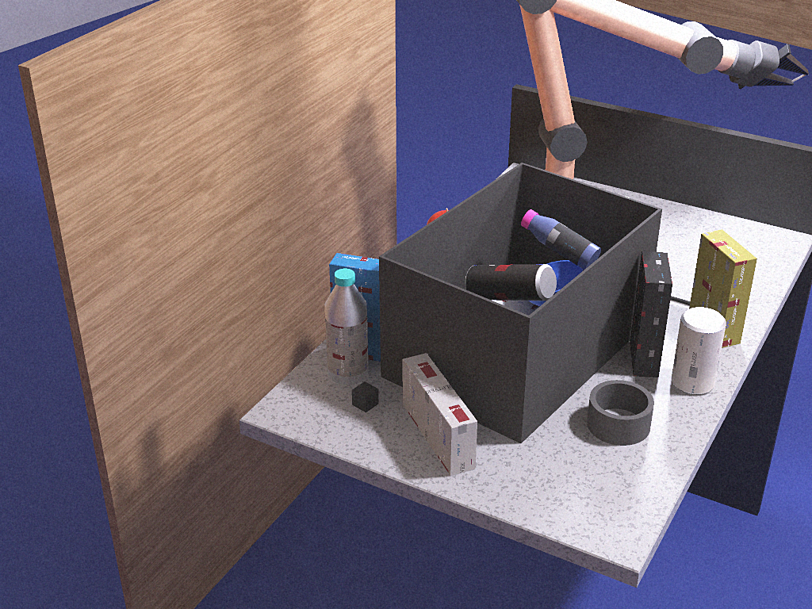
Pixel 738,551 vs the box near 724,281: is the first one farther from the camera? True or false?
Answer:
true
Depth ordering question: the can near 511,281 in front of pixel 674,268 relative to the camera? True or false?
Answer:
true
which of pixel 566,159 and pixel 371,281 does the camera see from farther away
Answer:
pixel 566,159
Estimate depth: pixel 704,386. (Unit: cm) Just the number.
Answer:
175
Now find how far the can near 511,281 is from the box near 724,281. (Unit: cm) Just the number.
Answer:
37
